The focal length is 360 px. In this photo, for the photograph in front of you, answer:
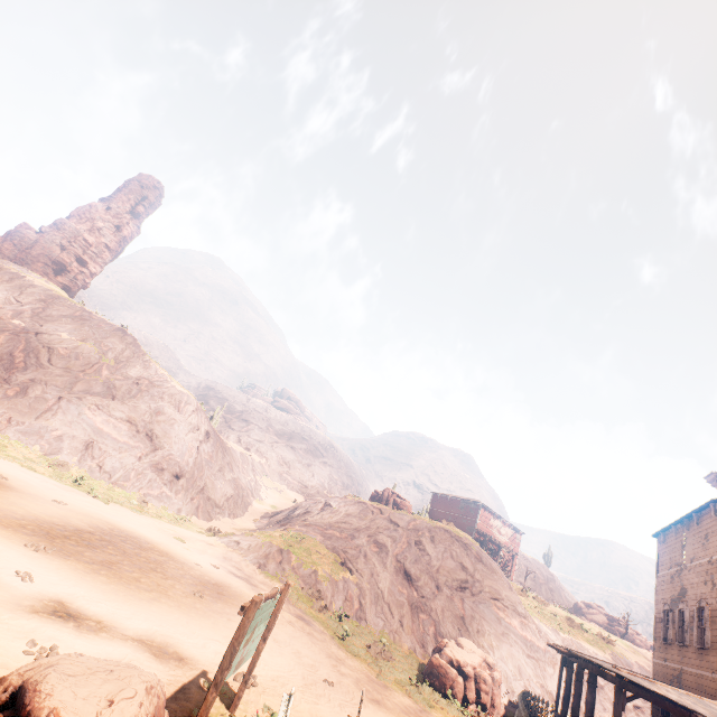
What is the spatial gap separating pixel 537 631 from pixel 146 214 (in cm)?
7816

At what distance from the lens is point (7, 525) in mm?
10773

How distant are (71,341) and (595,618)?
73881 millimetres

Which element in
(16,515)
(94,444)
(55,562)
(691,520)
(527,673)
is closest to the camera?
(55,562)

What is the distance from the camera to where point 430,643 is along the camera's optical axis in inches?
842

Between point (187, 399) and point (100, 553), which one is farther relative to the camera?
point (187, 399)

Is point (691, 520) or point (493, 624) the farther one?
point (493, 624)

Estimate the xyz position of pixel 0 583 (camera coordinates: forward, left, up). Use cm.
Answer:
(750, 749, -470)

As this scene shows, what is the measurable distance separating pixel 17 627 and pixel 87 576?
4220 mm

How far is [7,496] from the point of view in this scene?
43.8 ft

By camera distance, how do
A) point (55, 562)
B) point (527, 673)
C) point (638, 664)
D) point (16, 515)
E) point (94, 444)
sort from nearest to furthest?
point (55, 562), point (16, 515), point (527, 673), point (94, 444), point (638, 664)

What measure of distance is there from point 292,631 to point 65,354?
99.0 feet

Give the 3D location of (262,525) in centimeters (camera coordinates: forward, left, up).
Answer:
(3428, 916, -1602)

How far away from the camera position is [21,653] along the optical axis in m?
5.76

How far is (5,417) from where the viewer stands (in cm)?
2380

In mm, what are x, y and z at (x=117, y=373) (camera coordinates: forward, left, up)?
(33312, 22434, -1405)

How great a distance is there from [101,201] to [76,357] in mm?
43205

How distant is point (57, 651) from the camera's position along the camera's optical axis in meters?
6.05

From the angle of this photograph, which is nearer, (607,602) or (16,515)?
(16,515)

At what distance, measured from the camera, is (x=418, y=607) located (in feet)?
76.5

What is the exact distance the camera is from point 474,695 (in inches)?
586

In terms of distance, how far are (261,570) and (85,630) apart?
15.3 metres

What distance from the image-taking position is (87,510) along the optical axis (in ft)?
56.3
